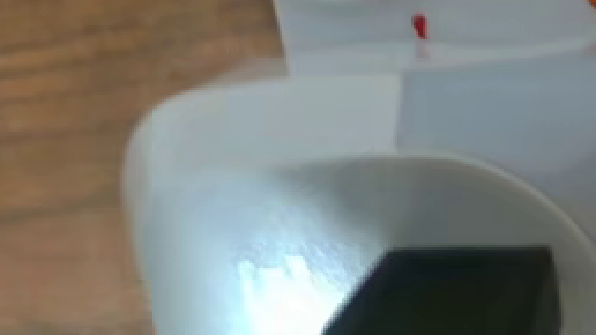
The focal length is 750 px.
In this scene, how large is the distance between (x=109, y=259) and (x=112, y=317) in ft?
0.050

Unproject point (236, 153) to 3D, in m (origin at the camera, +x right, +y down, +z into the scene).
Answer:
(-0.007, -0.002, 0.081)

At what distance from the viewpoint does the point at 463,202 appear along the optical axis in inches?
2.79

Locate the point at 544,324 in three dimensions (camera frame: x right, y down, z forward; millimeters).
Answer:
(20, 13, 62)

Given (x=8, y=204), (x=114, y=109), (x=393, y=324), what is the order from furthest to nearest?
(x=8, y=204) → (x=114, y=109) → (x=393, y=324)

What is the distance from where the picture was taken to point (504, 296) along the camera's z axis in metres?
0.062

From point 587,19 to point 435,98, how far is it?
3.0 centimetres

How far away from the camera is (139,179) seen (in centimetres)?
9.2

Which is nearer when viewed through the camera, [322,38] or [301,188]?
[301,188]

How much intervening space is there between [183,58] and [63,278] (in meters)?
0.066

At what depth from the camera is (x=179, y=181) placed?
8.6 cm

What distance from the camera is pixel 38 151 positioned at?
0.169m

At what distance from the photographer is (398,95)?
0.076 m

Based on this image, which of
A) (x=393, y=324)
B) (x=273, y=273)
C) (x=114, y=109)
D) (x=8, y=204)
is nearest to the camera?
(x=393, y=324)

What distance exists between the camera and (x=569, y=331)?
72mm

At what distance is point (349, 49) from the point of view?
0.341ft

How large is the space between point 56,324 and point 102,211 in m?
0.037

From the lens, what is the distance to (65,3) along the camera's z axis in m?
0.153

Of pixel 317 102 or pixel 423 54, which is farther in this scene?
pixel 423 54

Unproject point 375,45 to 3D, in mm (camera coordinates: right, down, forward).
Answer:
(11, -17, 102)

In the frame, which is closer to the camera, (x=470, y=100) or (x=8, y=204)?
(x=470, y=100)

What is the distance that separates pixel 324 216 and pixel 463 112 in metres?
0.018

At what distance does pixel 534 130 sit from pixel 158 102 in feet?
0.320
